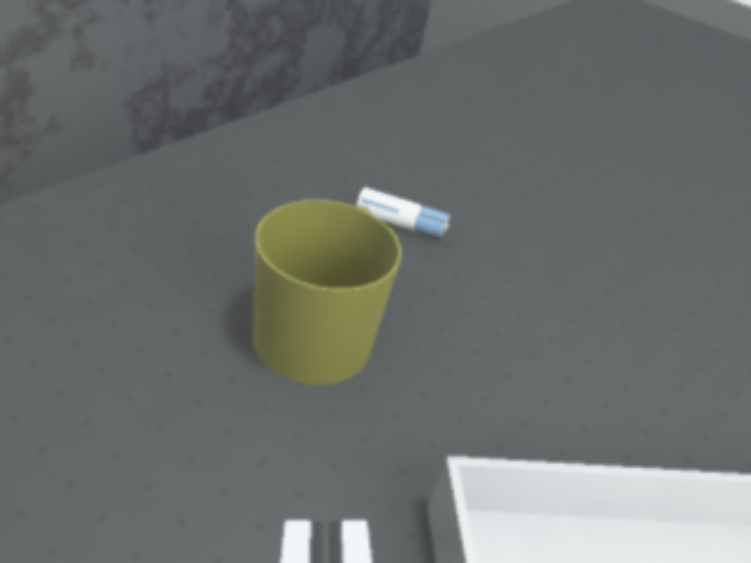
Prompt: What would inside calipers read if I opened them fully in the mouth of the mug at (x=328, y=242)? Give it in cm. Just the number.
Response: 7

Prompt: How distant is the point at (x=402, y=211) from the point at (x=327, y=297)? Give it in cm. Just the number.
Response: 18

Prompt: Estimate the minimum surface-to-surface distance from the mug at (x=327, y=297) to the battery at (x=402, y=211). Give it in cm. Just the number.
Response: 7

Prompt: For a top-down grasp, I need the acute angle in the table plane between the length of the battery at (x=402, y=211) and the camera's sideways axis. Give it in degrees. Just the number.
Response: 18

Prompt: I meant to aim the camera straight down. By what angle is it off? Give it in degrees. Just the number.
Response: 51

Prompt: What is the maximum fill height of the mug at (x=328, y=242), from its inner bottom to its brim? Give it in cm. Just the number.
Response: 7

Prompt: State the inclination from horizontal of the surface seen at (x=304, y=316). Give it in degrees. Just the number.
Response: 87

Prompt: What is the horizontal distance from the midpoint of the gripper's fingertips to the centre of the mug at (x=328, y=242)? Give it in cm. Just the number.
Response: 25

